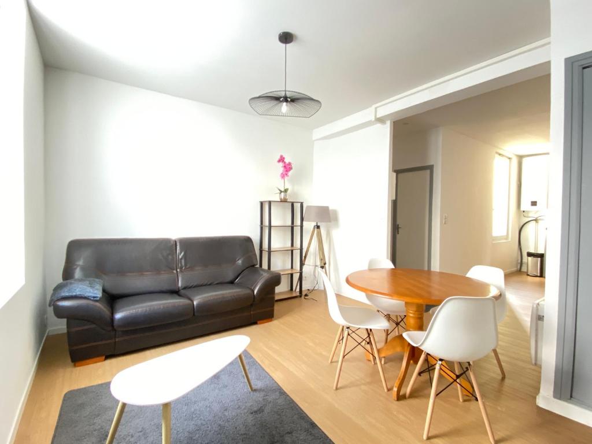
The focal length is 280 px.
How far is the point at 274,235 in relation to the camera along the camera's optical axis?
4422 mm

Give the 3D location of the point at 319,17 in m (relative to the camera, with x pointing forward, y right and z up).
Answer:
(2.09, 0.18, 1.51)

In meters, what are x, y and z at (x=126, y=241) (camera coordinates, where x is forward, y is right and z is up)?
(3.07, -1.83, -0.22)

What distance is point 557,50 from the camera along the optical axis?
5.92 ft

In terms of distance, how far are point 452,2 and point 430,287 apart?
1.96 metres

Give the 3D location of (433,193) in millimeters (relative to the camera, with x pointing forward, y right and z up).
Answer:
(4539, 2204, 458)

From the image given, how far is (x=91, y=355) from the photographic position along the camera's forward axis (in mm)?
2342

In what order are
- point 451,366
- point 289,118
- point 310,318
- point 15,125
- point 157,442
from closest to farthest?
point 157,442 → point 15,125 → point 451,366 → point 310,318 → point 289,118

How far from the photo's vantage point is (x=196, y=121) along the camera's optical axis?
372cm

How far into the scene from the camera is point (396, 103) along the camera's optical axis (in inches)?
135

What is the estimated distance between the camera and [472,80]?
2719 mm

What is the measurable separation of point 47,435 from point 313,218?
11.1ft

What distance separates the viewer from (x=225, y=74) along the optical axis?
2963 mm

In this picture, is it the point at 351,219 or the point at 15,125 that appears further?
the point at 351,219

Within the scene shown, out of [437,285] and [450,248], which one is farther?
[450,248]

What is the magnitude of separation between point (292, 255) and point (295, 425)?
2845 millimetres

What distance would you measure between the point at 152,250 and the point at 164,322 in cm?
93

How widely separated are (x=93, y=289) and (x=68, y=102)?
1.99 m

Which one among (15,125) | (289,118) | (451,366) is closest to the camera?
(15,125)

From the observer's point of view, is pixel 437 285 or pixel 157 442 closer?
pixel 157 442

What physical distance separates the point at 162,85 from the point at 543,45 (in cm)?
366

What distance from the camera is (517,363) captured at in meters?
2.42

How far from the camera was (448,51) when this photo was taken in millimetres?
2484
